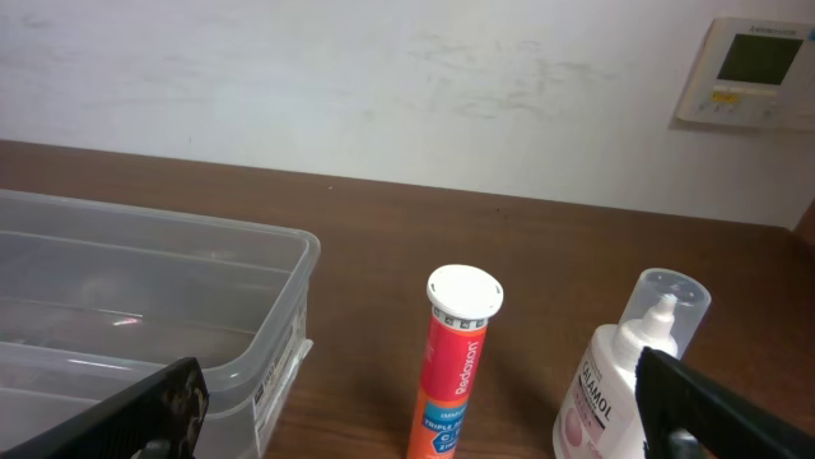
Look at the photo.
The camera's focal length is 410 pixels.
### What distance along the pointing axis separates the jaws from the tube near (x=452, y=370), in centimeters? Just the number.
7.8

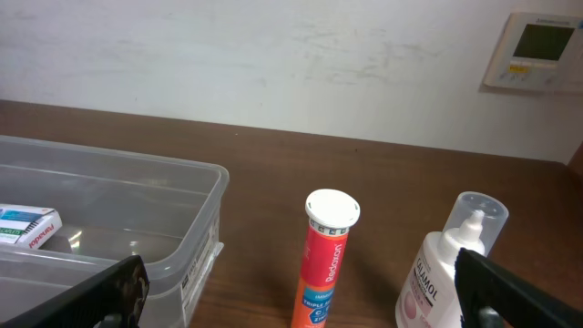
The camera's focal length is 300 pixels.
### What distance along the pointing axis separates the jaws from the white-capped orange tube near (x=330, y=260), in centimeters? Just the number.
7.6

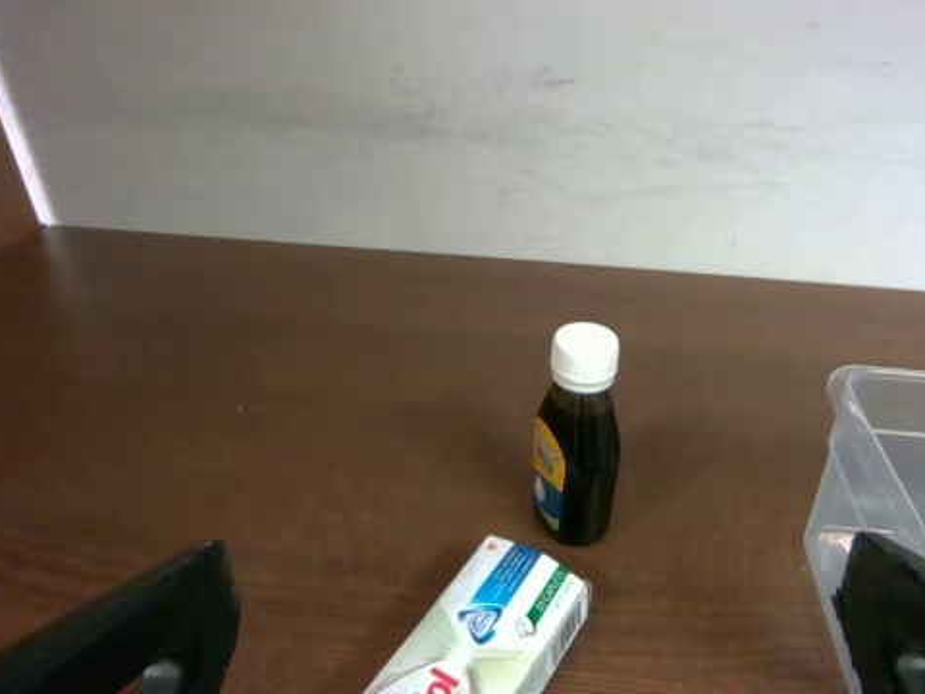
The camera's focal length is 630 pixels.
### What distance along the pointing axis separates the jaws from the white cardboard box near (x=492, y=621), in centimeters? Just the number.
10.2

